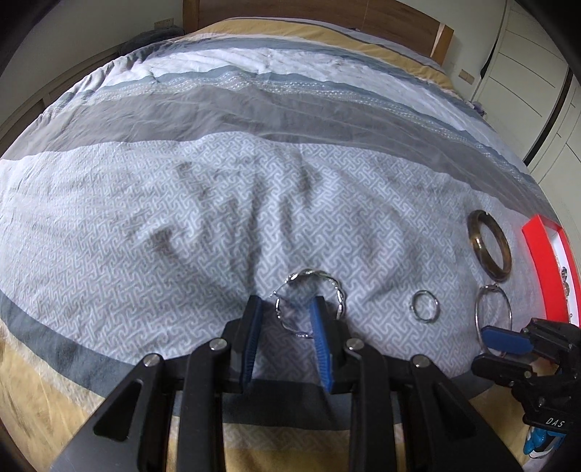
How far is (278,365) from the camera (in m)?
0.089

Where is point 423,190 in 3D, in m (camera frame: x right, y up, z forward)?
(0.119, 0.047, 0.164)

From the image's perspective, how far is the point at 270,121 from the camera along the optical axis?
0.194 m

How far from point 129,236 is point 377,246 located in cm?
15.0

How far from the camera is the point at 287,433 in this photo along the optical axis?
0.236 feet

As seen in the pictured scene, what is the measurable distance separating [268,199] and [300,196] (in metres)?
0.021

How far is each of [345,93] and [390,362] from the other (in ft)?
1.156

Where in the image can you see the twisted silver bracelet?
[309,303]

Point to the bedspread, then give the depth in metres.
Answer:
(181, 181), 0.137 metres

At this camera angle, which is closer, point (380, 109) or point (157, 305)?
point (157, 305)

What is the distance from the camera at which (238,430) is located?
70mm

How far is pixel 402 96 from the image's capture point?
0.370 metres

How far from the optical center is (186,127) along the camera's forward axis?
0.179 metres

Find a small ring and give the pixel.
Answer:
(424, 306)

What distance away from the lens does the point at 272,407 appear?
78mm

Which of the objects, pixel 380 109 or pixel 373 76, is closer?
pixel 380 109

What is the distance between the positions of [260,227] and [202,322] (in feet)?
0.197

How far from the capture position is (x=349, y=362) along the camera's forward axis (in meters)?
0.071

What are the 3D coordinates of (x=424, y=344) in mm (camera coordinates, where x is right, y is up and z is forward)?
(76, -56, 98)

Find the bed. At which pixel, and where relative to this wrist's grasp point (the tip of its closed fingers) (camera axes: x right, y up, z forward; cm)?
(254, 174), offset (-2.3, 8.2, 1.5)

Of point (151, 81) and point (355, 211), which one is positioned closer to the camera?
point (355, 211)
